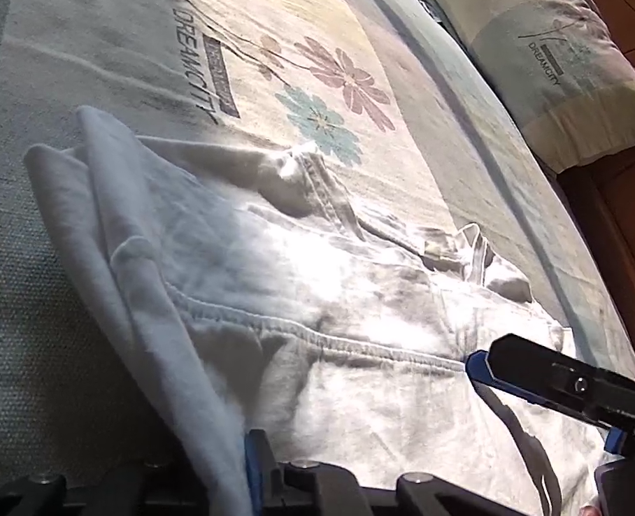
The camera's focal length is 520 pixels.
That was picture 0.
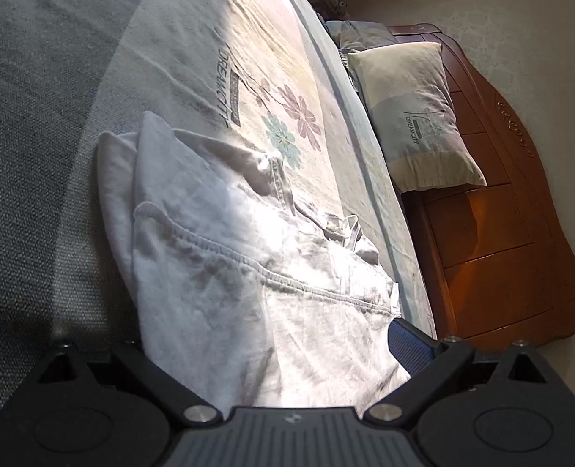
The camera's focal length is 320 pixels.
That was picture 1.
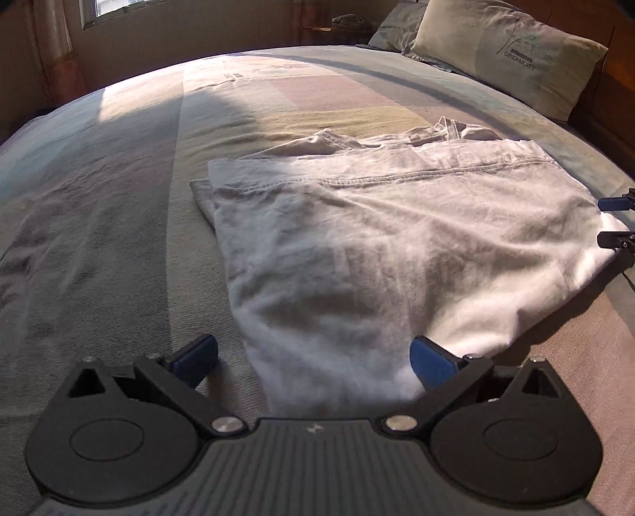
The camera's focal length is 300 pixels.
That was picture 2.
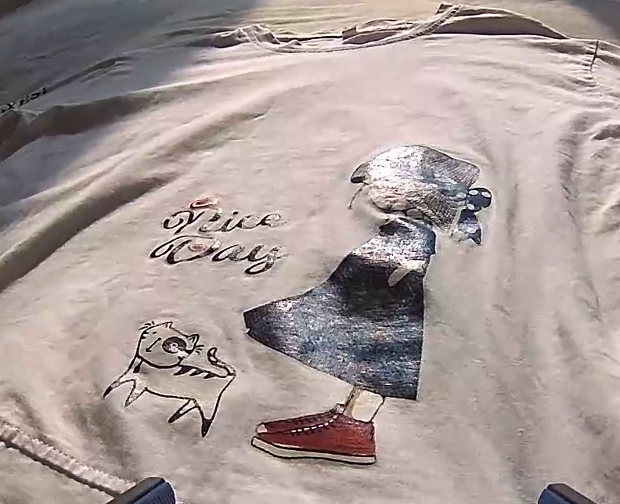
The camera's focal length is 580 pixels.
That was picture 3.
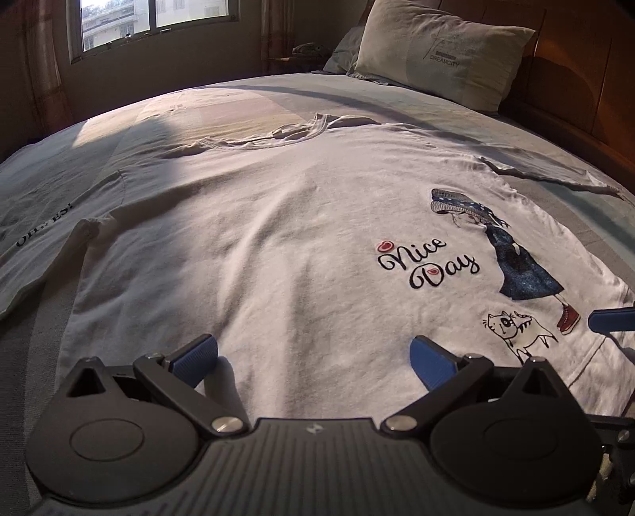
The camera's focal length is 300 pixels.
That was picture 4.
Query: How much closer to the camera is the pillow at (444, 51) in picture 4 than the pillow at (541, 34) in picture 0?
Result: 0.281 m
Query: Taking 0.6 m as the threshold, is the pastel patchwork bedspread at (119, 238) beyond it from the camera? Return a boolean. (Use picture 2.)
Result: false
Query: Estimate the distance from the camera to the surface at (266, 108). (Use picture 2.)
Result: approximately 0.446 m
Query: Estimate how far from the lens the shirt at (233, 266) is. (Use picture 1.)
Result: approximately 0.167 m
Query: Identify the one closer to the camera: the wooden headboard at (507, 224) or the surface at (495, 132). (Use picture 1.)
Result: the wooden headboard at (507, 224)
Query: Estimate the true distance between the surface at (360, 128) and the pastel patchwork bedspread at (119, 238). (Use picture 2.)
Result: approximately 0.336 m
